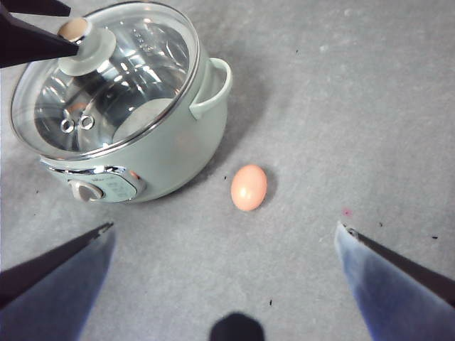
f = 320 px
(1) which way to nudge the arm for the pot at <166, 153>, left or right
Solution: Left
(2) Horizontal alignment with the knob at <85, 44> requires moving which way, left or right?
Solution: Left
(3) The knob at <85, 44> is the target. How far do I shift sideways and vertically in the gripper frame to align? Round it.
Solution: 15 cm left, 7 cm up
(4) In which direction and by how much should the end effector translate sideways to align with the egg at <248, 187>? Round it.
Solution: 2 cm right
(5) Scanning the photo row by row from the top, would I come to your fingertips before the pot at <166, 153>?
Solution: No
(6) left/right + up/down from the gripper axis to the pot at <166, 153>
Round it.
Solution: 7 cm left, 4 cm down
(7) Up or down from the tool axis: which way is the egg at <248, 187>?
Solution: Down
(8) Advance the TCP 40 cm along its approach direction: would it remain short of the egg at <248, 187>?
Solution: No
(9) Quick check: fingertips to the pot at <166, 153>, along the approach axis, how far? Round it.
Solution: 22 cm
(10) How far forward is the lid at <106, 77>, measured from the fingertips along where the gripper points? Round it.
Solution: 35 cm
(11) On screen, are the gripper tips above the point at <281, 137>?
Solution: No
